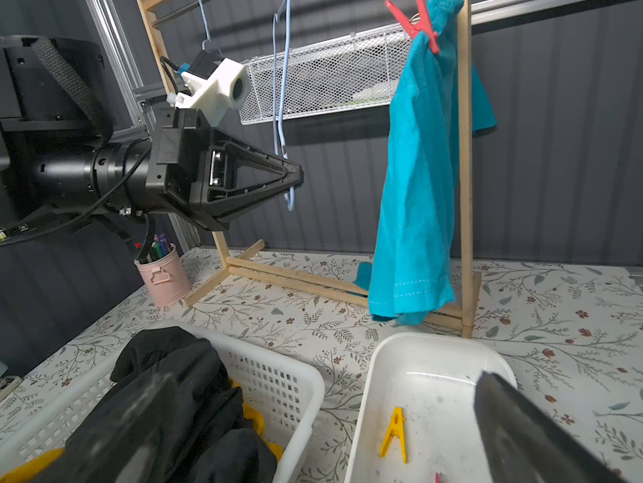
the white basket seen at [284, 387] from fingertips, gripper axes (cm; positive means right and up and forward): [-6, -28, 20]
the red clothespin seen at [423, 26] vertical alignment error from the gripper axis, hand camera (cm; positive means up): 11
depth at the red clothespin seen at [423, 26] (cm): 24
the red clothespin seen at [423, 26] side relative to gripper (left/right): right
